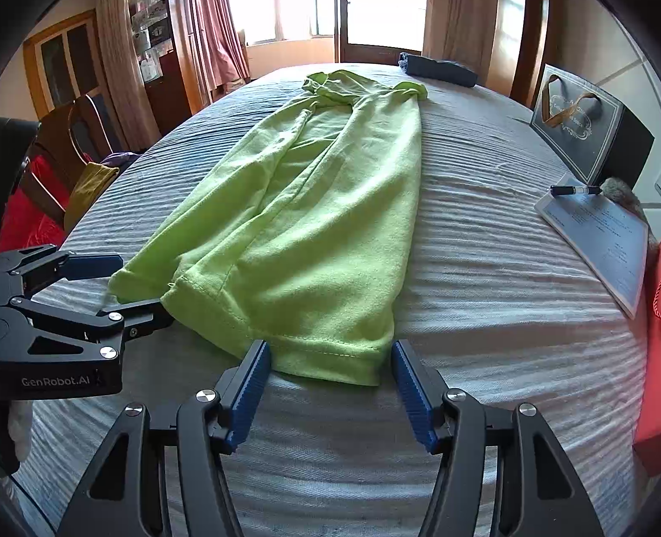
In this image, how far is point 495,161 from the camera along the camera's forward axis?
0.842ft

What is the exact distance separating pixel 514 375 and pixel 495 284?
63 millimetres

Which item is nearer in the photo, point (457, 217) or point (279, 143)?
point (457, 217)

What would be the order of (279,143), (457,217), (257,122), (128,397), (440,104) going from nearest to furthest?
(128,397), (457,217), (279,143), (257,122), (440,104)

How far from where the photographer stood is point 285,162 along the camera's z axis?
223 millimetres

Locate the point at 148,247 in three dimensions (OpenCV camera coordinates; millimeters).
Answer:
(-118, -15, 138)

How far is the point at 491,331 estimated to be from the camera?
0.127 m

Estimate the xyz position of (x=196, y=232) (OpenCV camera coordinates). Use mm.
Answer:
(-91, -25, 159)

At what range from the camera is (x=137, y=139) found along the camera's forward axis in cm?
202.9

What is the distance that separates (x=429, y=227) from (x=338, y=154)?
10.6cm

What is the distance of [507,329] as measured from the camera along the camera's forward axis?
0.416 ft

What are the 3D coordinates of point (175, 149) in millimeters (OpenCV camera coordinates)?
(-222, -174, 298)

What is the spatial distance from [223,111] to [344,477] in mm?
533

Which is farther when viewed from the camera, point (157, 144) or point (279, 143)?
point (157, 144)

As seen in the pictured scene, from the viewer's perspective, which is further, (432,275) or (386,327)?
(432,275)

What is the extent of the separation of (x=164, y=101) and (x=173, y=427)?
9.857ft

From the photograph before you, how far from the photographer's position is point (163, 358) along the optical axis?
0.120 meters

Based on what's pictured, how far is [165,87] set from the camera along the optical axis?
1703 mm

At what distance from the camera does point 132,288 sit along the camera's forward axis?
0.427 feet

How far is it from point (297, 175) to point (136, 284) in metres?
0.155

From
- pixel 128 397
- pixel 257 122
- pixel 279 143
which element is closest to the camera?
pixel 128 397

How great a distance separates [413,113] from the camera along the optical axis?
0.320 meters

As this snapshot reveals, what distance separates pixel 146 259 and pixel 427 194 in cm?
21.9
